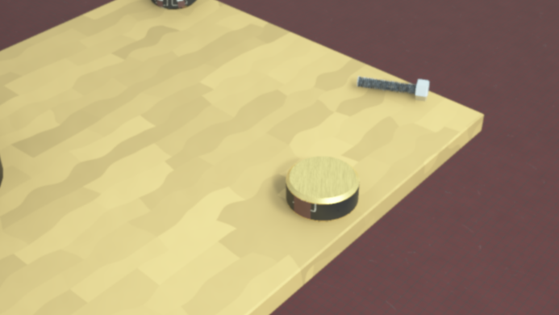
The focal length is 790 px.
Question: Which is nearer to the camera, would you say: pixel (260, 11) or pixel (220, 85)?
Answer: pixel (220, 85)

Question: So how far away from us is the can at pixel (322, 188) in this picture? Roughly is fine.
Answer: 896 millimetres

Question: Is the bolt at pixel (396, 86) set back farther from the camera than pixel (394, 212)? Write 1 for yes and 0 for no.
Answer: 0

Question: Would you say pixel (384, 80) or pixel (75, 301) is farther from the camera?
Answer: pixel (384, 80)

